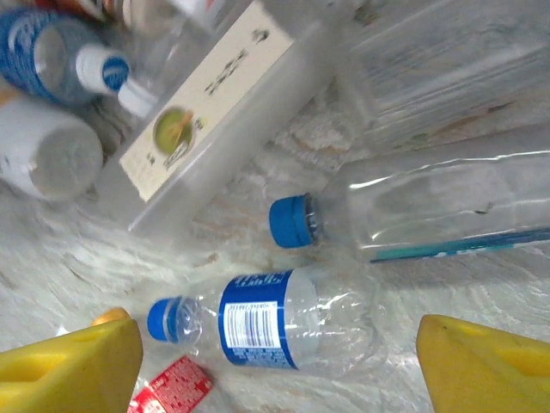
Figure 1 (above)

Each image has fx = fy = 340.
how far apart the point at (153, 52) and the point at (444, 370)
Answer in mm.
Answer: It's about 220 millimetres.
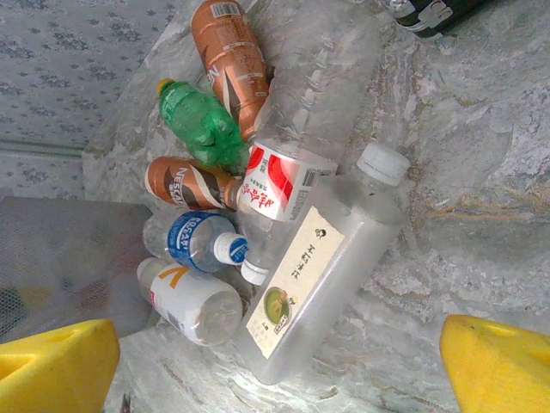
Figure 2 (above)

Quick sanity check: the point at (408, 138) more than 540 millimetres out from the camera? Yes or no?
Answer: no
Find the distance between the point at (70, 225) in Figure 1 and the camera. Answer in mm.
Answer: It's 303 millimetres away.
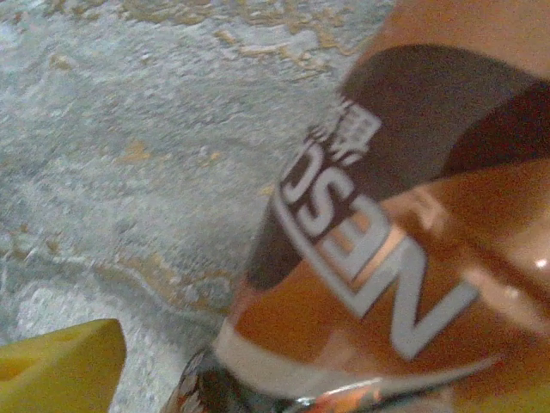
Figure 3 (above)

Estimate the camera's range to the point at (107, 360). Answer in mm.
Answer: Estimated at 86 millimetres.
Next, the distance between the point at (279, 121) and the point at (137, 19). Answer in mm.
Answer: I get 55 millimetres.
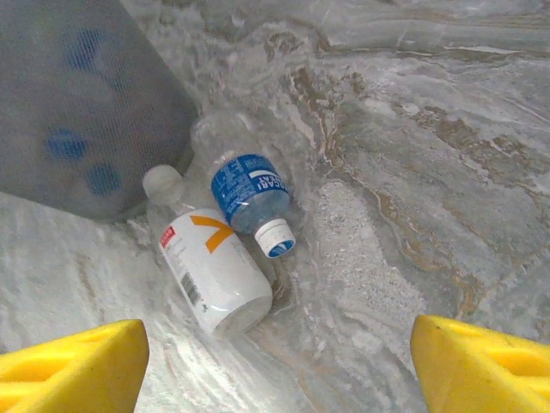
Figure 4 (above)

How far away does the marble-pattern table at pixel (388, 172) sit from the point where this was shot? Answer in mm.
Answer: The marble-pattern table at pixel (388, 172) sits about 319 millimetres away.
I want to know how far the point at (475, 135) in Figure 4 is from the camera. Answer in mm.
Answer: Its depth is about 303 millimetres.
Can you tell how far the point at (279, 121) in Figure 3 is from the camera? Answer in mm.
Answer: Estimated at 97 millimetres.
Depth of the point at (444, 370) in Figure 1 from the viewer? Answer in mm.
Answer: Roughly 80 millimetres from the viewpoint.
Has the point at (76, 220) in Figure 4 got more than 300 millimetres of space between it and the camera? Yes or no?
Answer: yes
